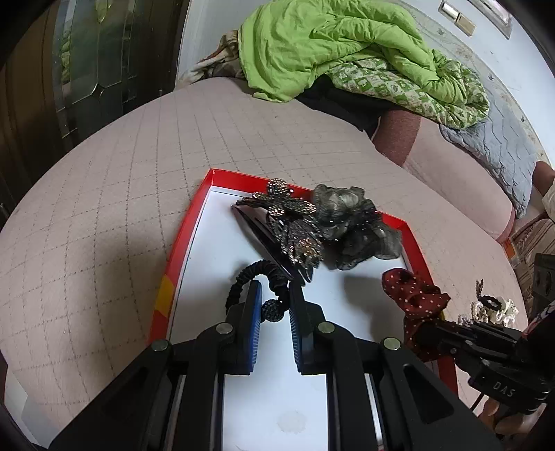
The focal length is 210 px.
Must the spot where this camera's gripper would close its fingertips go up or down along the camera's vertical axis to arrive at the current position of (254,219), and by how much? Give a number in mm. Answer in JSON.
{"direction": "up", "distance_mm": 45}

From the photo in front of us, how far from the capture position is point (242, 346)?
0.239 ft

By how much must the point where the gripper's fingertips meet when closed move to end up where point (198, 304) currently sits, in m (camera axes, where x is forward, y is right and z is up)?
(0.011, -0.056, -0.018)

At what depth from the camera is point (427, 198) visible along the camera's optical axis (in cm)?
43.7

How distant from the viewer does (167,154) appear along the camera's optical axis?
24.3cm

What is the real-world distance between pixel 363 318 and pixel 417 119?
1.956 feet

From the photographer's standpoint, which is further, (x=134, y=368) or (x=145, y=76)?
(x=145, y=76)

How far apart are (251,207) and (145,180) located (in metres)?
0.135

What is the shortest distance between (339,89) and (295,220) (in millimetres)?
520

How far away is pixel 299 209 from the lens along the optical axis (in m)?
0.163

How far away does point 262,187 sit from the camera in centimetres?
22.1

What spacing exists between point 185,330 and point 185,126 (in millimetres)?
311

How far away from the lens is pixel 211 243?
17.6 cm

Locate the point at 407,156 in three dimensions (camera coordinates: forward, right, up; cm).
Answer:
(50.8, 38.5, 21.9)

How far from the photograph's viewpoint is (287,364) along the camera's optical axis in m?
0.130

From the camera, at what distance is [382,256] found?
0.171 meters

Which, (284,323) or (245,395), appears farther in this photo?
(284,323)

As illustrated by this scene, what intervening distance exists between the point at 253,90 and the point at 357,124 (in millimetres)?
308

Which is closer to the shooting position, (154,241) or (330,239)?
(154,241)

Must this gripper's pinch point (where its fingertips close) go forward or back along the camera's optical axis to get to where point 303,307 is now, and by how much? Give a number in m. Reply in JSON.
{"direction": "back", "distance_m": 0.037}

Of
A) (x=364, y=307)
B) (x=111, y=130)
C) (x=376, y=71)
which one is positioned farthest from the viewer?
(x=376, y=71)

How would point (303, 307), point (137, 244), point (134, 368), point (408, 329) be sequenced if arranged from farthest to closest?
point (137, 244)
point (408, 329)
point (303, 307)
point (134, 368)

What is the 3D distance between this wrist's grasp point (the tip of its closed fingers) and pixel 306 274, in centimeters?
4.5

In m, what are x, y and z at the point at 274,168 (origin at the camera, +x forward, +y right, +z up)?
(0.288, -0.002, 0.089)

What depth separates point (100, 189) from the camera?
17.9cm

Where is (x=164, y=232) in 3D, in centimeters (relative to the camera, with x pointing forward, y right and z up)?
(17.3, -9.9, -0.1)
